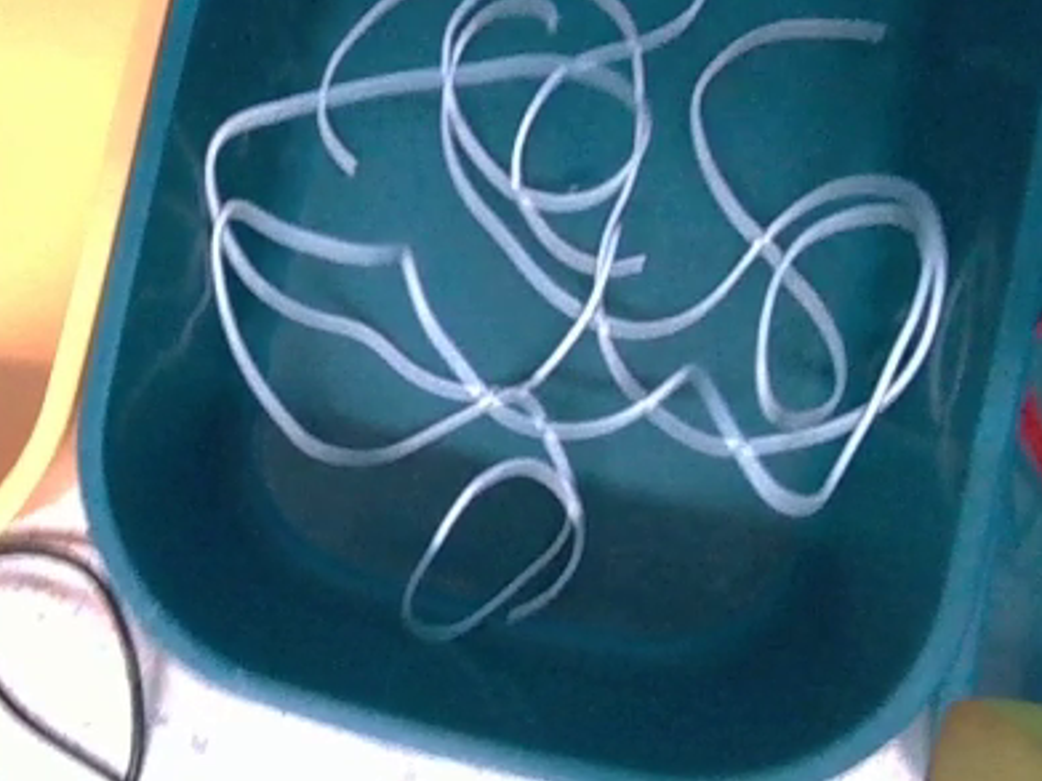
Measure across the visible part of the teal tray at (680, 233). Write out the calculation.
True size ≈ 16.1 cm
Opposite edges: (140, 156), (1021, 282)
Apparent size = sqrt((1021 - 140)^2 + (282 - 156)^2) = 890 px
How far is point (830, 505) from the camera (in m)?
0.23
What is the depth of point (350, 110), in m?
0.26
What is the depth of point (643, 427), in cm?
24.5
